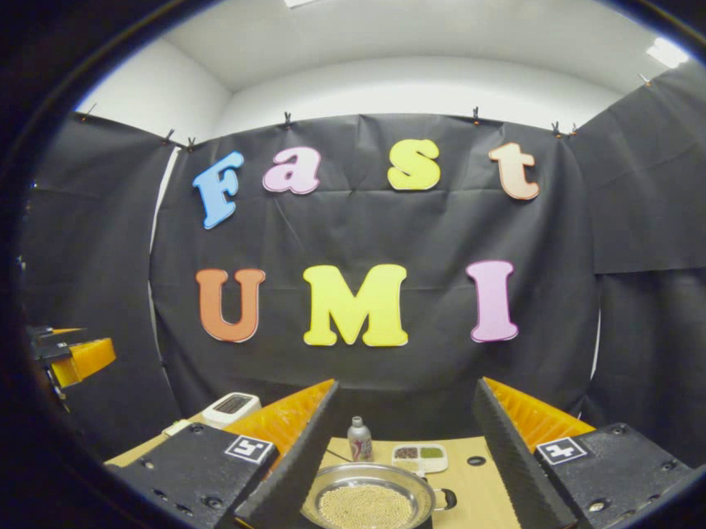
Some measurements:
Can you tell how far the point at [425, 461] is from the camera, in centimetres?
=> 52.1 centimetres.
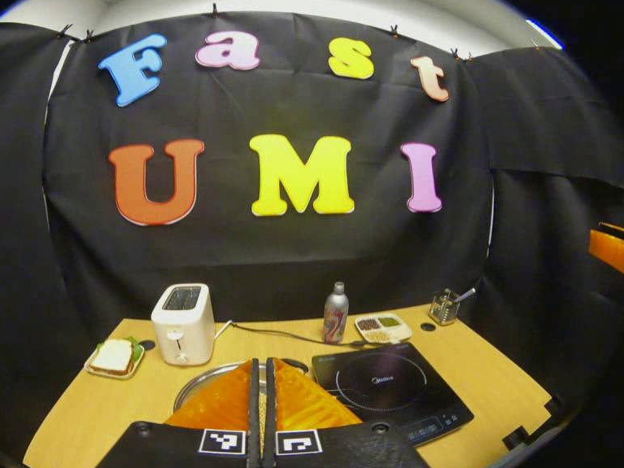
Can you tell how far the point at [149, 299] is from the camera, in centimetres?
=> 73.6 centimetres.
